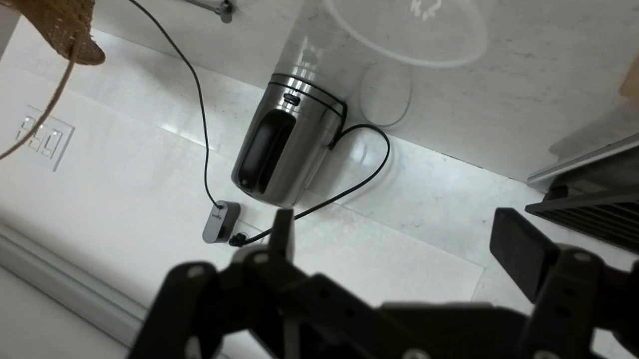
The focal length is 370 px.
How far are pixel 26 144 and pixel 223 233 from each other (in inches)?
22.62

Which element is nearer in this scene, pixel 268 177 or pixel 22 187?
pixel 268 177

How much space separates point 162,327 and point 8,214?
3.397 ft

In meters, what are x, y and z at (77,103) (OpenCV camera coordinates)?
(-0.561, -0.176, 0.841)

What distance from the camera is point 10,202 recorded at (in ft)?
2.815

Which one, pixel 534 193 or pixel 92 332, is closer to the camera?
pixel 534 193

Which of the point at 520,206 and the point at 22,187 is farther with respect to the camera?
the point at 22,187

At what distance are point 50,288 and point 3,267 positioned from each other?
0.389 ft

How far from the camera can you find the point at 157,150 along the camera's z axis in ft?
2.555

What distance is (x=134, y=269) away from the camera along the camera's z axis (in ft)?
2.505

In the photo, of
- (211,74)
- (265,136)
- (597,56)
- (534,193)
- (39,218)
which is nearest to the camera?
(597,56)

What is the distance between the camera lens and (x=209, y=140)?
0.750 meters

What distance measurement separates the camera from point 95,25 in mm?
817

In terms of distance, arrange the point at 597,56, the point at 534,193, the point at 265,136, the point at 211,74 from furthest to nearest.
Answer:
the point at 211,74, the point at 534,193, the point at 265,136, the point at 597,56

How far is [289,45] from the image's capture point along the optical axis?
42.7cm

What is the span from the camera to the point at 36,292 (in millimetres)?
692

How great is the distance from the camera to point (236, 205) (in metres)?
0.708

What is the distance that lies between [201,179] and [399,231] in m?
0.405

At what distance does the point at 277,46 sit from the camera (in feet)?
1.469

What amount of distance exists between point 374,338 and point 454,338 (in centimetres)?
2.3

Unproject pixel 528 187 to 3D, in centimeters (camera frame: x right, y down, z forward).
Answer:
(33.3, 1.2, 59.1)

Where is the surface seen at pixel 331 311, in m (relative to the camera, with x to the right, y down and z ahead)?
(0.002, 0.031, 0.086)

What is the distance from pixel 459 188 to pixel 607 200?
1.009 ft
